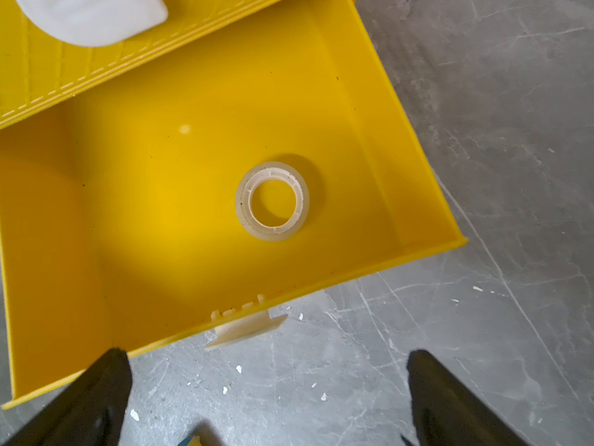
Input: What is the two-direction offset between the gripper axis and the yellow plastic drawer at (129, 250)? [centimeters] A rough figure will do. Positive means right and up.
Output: (-8, -3)
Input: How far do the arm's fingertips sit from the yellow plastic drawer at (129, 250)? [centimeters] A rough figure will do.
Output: 12
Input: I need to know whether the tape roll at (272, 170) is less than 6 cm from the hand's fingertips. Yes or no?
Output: No
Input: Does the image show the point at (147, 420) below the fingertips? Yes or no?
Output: Yes
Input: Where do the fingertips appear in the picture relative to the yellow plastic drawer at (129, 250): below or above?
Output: Below
